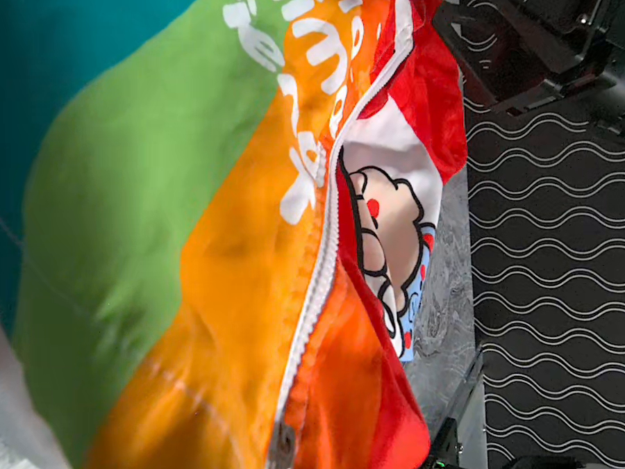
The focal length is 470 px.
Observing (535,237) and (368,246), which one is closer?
(368,246)

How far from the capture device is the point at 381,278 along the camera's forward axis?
0.899ft

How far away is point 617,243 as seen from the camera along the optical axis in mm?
667

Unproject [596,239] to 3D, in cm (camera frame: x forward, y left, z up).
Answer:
(67.8, -38.1, -0.7)

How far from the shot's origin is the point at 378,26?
25.7 centimetres

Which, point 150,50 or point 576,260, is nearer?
point 150,50

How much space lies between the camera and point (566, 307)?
2.329ft

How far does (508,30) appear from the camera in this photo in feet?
1.242

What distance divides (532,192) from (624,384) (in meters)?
0.276

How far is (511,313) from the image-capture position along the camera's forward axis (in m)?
0.750

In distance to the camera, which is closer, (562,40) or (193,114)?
(193,114)

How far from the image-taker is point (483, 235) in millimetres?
752

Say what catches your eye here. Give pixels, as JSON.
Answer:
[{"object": "zipper", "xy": [316, 290]}]

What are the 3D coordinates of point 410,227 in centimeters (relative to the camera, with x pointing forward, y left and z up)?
(31.4, -6.2, 0.4)

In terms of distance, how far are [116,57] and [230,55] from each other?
3.8cm

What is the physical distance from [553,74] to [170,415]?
341 millimetres

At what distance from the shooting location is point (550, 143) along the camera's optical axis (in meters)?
0.689

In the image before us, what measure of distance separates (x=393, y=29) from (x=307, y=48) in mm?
130
